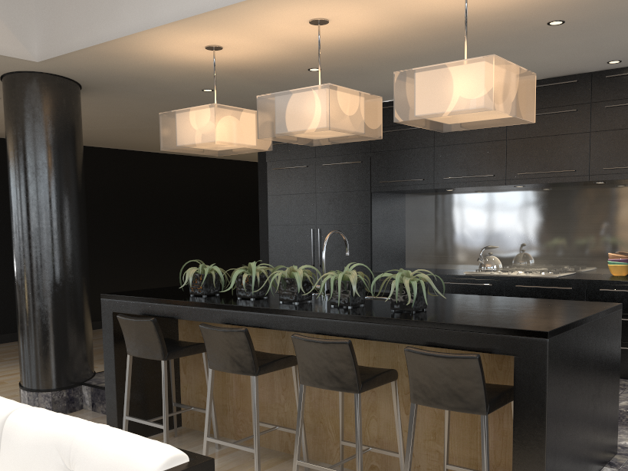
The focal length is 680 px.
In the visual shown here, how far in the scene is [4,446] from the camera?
8.59 ft

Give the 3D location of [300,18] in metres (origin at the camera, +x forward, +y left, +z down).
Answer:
(4.14, 0.08, -1.27)

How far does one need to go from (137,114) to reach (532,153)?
413cm

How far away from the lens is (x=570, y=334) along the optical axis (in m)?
3.01

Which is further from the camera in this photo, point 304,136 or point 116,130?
point 116,130

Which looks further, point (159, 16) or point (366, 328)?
point (159, 16)

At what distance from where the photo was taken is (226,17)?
13.4ft

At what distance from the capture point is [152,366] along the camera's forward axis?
488 centimetres

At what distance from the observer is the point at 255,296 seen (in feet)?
13.7

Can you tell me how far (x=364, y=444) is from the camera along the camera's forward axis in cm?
405

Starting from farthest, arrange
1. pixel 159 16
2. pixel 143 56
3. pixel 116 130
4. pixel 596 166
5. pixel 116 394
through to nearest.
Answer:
pixel 116 130
pixel 596 166
pixel 143 56
pixel 116 394
pixel 159 16

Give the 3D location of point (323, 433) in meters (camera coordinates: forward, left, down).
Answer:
(4.24, -0.06, 1.26)

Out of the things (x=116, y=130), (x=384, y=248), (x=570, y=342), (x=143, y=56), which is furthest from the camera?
(x=116, y=130)

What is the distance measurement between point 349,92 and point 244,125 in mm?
911

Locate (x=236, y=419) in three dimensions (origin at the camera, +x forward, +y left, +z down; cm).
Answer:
(472, 55, 131)

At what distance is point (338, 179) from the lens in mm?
7241

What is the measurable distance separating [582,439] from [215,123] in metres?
2.81

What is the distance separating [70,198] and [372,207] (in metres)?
2.96

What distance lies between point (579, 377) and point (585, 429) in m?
0.30

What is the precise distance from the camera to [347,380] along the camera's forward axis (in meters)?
3.34

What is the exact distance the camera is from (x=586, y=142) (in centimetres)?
568

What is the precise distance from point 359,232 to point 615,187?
8.07ft

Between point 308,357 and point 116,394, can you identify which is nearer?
point 308,357
